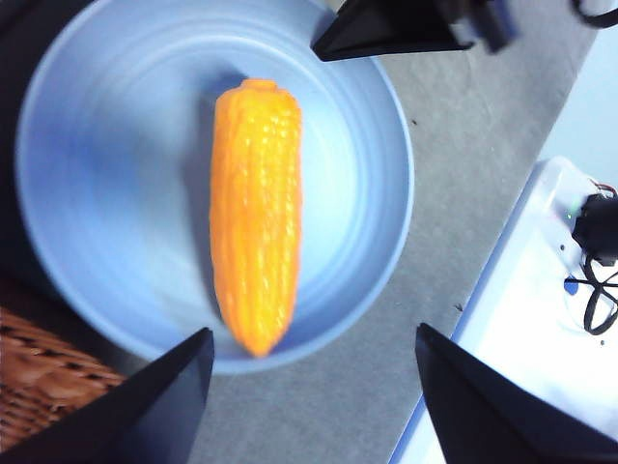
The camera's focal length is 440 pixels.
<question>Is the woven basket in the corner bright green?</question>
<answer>No, the woven basket is brown.</answer>
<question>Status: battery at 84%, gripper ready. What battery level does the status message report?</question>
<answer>The battery level is reported as 84%.</answer>
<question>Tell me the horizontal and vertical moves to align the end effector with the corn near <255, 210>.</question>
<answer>3.3 centimeters left; 0.2 centimeters up.</answer>
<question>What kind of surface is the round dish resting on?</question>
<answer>It is resting on a plain grey surface.</answer>
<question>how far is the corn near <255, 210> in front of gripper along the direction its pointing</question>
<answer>11.1 centimeters.</answer>
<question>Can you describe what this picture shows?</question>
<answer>A yellow-orange toy-like ear of corn lies in a round light blue dish on a grey surface, with dark gripper fingers at the edges, part of a brown woven basket at the lower left and a white object with black cables on the right.</answer>
